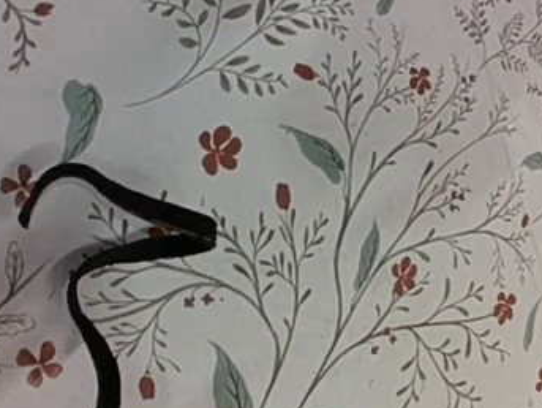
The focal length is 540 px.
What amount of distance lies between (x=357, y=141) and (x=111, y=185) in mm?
100

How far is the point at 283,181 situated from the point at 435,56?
10.4cm

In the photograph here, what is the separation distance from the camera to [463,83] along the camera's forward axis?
0.248 metres

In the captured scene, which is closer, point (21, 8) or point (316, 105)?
point (21, 8)

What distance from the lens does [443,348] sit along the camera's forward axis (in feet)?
0.760

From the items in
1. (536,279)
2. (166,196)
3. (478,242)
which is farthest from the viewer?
(536,279)

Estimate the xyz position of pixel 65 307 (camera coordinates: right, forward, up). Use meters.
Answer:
(-0.064, 0.158, -0.033)

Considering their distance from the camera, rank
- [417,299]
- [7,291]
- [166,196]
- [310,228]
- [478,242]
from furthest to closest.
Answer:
1. [478,242]
2. [417,299]
3. [310,228]
4. [166,196]
5. [7,291]

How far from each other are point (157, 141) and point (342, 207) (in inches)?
3.03

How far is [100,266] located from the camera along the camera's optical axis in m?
0.163

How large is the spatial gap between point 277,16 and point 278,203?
0.072 meters

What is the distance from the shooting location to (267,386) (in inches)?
7.45

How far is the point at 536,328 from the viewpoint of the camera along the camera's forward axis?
26.7cm

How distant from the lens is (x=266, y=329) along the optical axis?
0.625ft

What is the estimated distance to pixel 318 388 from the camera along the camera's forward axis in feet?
0.655

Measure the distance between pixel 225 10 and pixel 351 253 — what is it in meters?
0.105

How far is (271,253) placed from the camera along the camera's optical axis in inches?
7.60

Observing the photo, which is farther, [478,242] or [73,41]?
[478,242]

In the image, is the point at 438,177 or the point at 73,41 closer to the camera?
the point at 73,41

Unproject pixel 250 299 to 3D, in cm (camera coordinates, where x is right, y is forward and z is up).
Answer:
(-0.7, 18.8, -3.4)

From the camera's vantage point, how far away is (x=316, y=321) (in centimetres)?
20.1

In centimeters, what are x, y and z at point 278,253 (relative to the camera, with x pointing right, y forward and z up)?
(0.3, 19.5, -1.8)

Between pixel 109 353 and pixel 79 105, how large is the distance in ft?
0.260
